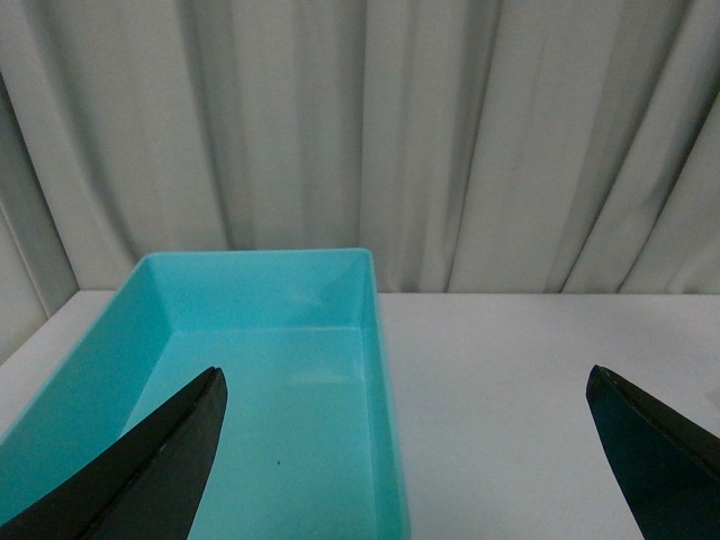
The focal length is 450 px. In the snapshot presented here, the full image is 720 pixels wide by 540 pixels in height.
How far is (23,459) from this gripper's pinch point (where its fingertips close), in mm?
299

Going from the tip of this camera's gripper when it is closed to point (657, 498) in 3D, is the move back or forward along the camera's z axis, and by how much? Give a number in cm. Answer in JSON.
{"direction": "back", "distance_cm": 2.1}

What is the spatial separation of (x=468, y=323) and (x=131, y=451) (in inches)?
19.45

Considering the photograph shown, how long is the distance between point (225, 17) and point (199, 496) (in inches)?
17.52

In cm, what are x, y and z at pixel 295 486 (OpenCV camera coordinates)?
(-5.0, 16.3, 34.7)

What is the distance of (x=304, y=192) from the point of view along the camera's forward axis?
1.656 ft

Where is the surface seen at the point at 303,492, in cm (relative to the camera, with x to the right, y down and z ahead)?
(-4.3, 16.6, 34.3)

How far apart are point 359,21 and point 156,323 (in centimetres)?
36.3

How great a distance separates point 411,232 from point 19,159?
439mm

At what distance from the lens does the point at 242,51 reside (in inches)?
16.67

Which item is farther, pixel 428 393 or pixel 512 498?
pixel 428 393

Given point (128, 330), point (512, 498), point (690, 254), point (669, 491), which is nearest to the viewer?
point (669, 491)

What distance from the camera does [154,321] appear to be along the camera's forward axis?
1.544 ft

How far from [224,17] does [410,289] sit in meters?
0.37

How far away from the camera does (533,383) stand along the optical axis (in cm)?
45.4

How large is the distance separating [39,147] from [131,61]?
0.15 m

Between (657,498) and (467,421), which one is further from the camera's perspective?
(467,421)

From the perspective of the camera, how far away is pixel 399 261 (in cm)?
56.0

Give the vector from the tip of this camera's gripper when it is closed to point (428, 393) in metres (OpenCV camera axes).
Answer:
(0.058, 0.093, 0.337)

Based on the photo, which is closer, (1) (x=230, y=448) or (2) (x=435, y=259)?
(1) (x=230, y=448)

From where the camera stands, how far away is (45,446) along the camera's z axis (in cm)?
30.0

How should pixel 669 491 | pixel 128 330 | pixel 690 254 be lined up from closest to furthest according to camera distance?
1. pixel 669 491
2. pixel 128 330
3. pixel 690 254

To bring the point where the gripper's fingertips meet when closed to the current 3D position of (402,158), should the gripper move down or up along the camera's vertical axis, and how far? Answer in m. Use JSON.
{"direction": "up", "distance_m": 0.147}

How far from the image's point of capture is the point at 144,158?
48.7 cm

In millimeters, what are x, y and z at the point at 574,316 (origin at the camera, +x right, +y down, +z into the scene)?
(266, 50, 553)

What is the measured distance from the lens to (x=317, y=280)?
48.9 centimetres

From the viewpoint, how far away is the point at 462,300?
579 millimetres
